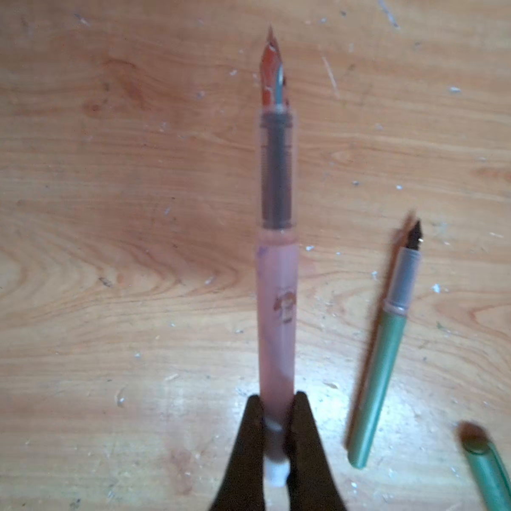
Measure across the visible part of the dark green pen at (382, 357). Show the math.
Physical size ≈ 12.3 cm
Endpoints: (355, 467), (418, 220)
Size in the image = √((418 − 355)² + (467 − 220)²) = 255 px
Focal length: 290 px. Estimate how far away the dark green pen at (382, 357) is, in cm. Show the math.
Distance from the camera = focal length × physical size / size in the image = 290 × 12.3 / 255 = 14.0 cm
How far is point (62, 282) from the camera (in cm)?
13.8
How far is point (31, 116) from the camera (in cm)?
12.9
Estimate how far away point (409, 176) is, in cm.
14.2
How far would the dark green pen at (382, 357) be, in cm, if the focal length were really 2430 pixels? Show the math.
Distance from the camera = focal length × physical size / size in the image = 2430 × 12.3 / 255 = 117.2 cm
